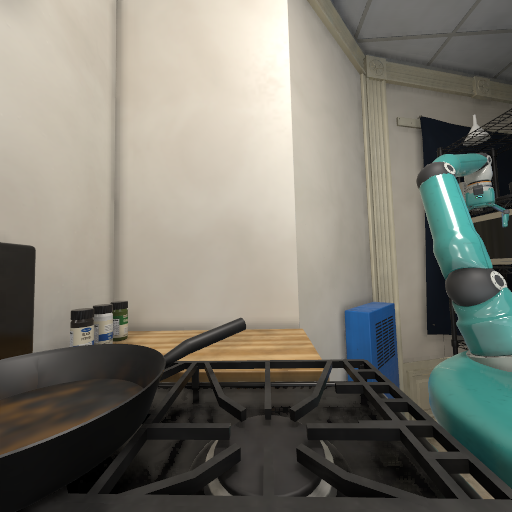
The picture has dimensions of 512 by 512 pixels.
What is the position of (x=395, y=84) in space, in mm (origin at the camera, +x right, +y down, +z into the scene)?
(986, -1212, 1693)

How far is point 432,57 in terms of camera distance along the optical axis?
1680mm

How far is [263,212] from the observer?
80.4 cm

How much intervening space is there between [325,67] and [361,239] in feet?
3.09

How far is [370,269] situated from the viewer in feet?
4.98

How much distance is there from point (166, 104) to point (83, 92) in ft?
0.80

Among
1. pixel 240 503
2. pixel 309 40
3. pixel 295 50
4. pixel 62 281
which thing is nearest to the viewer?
pixel 240 503

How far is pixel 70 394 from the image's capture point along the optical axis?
315mm

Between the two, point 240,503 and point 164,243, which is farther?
point 164,243

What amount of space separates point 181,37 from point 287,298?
3.258 ft

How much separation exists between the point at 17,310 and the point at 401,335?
184.2 cm

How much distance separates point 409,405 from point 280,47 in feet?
3.49

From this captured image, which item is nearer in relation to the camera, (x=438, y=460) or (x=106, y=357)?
(x=438, y=460)

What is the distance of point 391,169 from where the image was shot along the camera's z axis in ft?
5.38

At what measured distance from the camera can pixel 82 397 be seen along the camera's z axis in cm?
30.6

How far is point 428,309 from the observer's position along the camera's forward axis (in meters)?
1.58

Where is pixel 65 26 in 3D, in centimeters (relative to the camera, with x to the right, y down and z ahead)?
(-50.9, -61.4, 64.0)

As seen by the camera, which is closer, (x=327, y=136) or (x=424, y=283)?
(x=327, y=136)

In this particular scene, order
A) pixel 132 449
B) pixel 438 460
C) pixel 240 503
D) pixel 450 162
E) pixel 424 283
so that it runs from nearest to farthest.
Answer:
pixel 240 503
pixel 438 460
pixel 132 449
pixel 450 162
pixel 424 283

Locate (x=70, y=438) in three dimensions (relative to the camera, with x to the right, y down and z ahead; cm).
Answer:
(-13.4, 13.2, 17.3)

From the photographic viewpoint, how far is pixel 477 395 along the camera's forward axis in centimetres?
40.5

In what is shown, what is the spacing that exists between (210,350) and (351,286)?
96.2 cm

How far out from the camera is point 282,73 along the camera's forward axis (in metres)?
0.83
